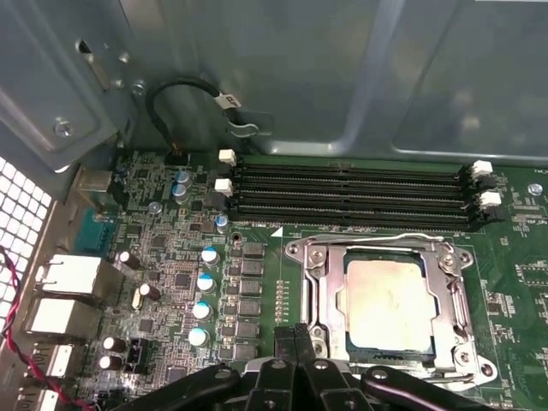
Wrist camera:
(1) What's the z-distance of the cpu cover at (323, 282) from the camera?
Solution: 17.4 cm
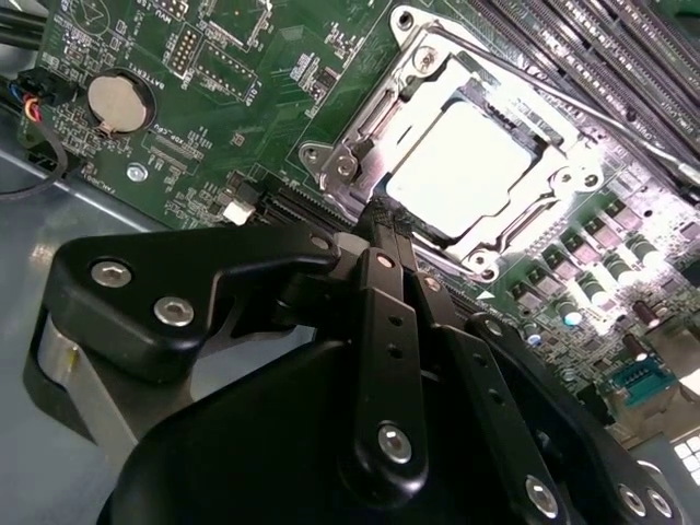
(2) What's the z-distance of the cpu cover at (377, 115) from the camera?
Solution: 15.0 cm
